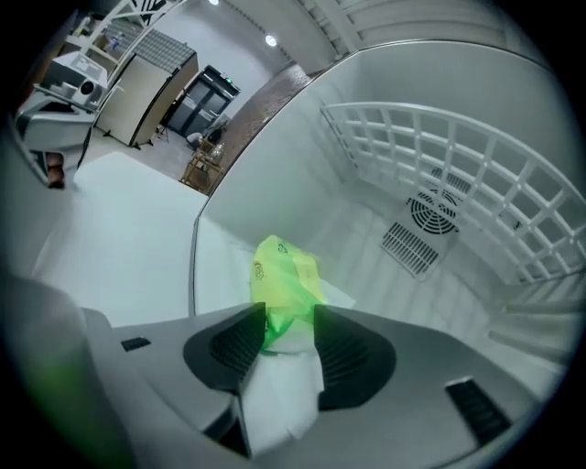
Query: Estimate how far from the lens the spot at (210, 306) is. Answer in centimetres.
Result: 10.5cm.
Query: Give me the depth of the spot at (368, 160). Answer in centimetres.
Result: 19.4cm.
Query: Where along the depth axis is the spot at (282, 117), counting from the camera in centimetres?
Result: 16.0cm.
Query: Is the spot at (350, 158) farther from the camera than the spot at (276, 120), or is it the other way around?
Result: The spot at (350, 158).
Query: Which of the spot at (239, 234) or the spot at (403, 147) is the shorter distance from the camera?
Result: The spot at (403, 147).
Query: The spot at (368, 160) to the spot at (210, 306), how far in centimetres?
Result: 28.4cm.
